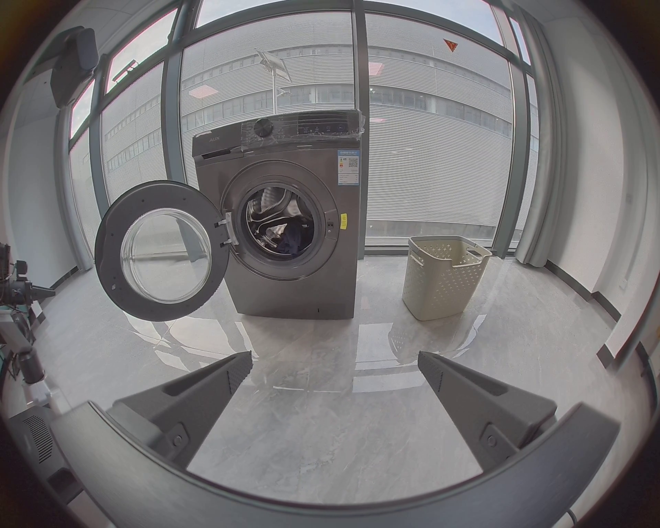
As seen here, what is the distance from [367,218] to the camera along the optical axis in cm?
134.9

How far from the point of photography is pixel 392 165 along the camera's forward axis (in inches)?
44.96

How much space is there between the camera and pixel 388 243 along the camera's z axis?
4.779 feet

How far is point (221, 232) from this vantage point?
574 millimetres

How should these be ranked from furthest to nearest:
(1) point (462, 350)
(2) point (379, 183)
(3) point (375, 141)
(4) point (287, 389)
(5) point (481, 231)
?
(5) point (481, 231) → (2) point (379, 183) → (3) point (375, 141) → (1) point (462, 350) → (4) point (287, 389)

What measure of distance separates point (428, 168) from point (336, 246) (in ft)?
3.580

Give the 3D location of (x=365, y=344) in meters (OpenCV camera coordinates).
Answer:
(0.145, 0.340, 0.704)

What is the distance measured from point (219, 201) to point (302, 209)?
1.014 feet

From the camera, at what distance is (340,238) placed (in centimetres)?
62.4

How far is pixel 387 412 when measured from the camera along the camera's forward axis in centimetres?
45.4

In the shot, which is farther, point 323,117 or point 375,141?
point 375,141

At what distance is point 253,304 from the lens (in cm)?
79.8

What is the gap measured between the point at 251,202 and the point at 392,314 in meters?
0.813

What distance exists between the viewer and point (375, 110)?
943mm

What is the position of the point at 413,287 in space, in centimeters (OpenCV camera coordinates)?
(39.1, 11.3, 80.2)

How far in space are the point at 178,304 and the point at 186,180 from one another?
1311 mm

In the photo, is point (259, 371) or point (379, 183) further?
point (379, 183)
